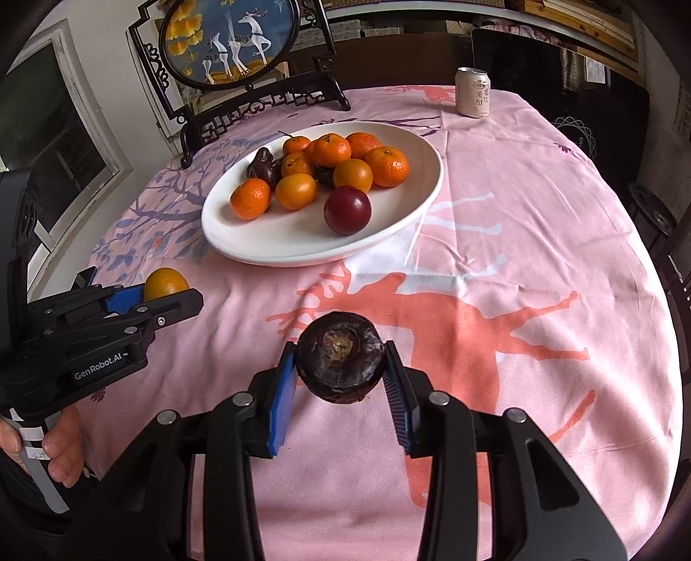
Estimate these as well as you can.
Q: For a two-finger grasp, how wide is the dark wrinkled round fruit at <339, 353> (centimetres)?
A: Maybe 3.7cm.
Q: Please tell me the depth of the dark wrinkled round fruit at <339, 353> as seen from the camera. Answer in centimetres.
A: It's 10.6cm away.
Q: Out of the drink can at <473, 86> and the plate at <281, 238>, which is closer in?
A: Going with the plate.
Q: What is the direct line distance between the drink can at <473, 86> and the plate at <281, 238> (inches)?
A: About 15.7in apart.
